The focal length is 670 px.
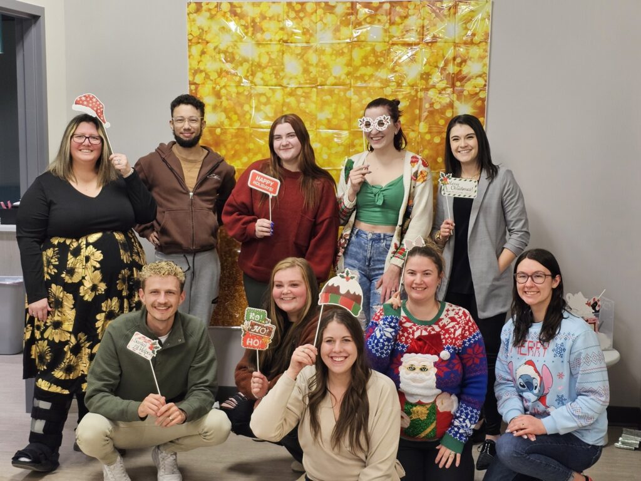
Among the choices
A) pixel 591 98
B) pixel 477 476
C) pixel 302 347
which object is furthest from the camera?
pixel 591 98

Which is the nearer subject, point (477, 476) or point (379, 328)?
point (379, 328)

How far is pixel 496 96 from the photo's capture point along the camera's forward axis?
3318 mm

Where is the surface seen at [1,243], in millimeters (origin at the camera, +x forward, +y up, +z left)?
(4777, -25, 2290)

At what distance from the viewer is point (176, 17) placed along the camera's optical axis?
137 inches

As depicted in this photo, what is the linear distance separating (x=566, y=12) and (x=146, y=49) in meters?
2.14

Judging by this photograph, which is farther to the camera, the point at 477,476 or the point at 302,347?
the point at 477,476

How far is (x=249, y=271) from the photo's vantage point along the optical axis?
3096 mm

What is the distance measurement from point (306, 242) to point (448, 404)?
1.05 meters

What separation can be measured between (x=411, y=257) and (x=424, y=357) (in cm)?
35

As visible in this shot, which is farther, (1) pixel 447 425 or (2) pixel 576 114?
(2) pixel 576 114

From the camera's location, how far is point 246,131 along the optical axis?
3514 mm

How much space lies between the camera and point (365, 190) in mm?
2980

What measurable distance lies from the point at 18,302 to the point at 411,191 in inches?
124

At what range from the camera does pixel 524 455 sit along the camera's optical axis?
2.24 m

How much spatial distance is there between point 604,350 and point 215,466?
1918 millimetres

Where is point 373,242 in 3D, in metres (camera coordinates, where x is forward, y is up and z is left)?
(2.94, -0.01, -0.23)

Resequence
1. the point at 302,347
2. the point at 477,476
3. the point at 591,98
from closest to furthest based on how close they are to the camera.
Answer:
the point at 302,347, the point at 477,476, the point at 591,98

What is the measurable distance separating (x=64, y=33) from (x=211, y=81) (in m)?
0.88

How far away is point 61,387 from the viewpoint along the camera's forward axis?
9.02 ft

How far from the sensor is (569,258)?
11.1ft

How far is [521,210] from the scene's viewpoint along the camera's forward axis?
2971mm

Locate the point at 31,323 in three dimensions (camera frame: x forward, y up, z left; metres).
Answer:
(2.76, -0.34, 1.20)
